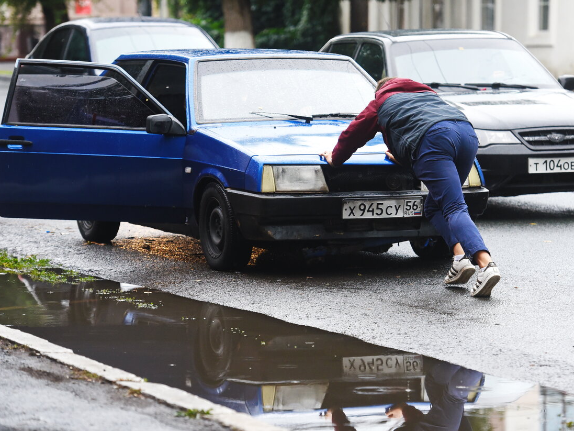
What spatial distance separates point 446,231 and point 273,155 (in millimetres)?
1226

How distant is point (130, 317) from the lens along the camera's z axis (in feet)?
19.6

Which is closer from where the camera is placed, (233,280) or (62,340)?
(62,340)

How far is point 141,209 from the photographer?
7600mm

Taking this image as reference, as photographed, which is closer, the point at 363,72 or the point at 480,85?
the point at 363,72

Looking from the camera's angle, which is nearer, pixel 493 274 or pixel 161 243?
pixel 493 274

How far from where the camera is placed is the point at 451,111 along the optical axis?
6666mm

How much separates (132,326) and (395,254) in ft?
9.76

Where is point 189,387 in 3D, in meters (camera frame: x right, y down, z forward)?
(-0.43, 0.75, 4.57)

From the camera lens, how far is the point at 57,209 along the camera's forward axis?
25.4 ft

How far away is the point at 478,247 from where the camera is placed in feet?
21.2

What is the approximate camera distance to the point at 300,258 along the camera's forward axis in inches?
313

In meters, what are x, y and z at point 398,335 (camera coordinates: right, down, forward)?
(0.58, 0.63, 5.50)

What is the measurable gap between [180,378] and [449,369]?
123 centimetres

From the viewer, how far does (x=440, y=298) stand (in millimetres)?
6482

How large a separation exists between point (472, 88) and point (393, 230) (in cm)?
372

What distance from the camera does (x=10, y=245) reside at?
867 cm

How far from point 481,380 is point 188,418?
137 cm

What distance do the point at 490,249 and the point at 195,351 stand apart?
143 inches

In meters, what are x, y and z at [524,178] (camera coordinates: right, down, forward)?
(2.10, -0.32, 9.32)

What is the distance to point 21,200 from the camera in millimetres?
7701

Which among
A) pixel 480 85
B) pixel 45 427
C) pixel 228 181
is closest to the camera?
pixel 45 427

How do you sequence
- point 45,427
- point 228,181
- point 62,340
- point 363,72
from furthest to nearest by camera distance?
point 363,72, point 228,181, point 62,340, point 45,427
